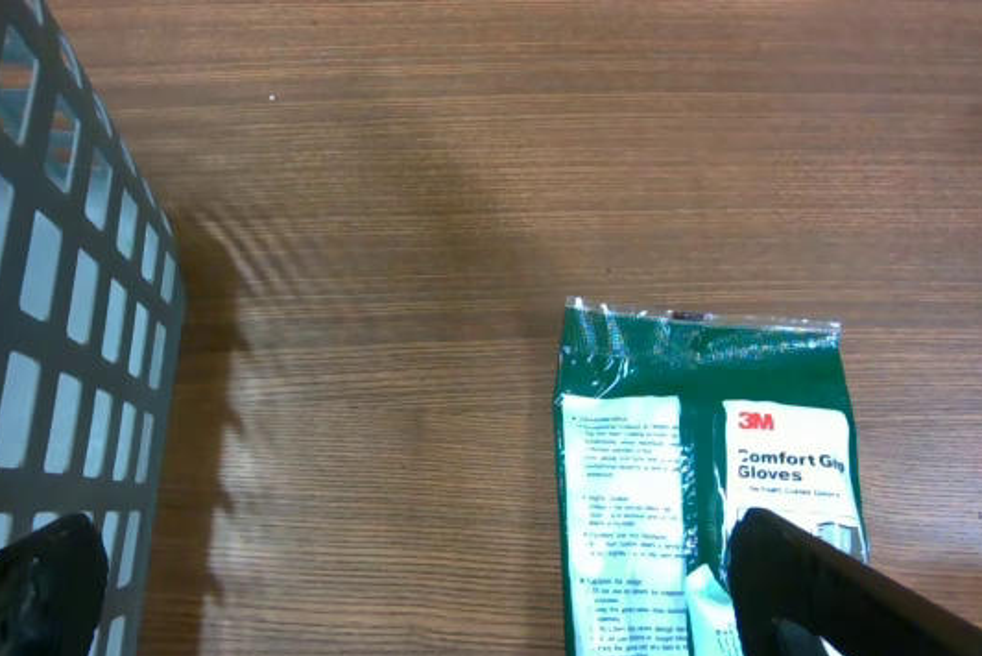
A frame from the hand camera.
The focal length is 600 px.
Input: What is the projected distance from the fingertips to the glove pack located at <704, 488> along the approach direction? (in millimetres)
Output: 132 mm
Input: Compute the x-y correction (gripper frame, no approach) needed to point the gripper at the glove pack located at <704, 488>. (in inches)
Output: Right by 4.9 in, down by 4.0 in
